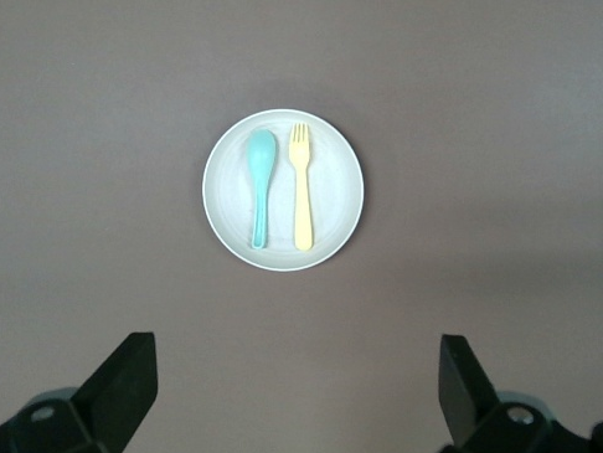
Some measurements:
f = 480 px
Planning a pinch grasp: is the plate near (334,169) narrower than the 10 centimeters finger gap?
No
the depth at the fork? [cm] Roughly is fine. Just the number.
60
